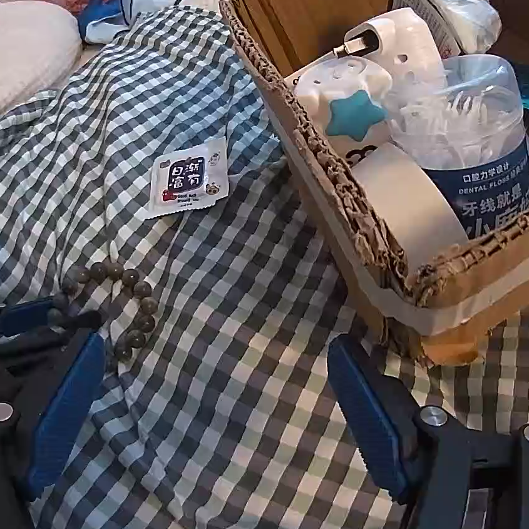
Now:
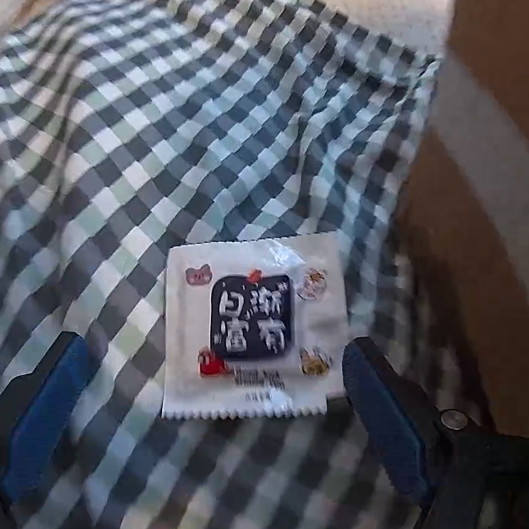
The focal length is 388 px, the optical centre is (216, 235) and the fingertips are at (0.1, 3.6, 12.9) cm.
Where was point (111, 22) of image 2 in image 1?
[128, 63]
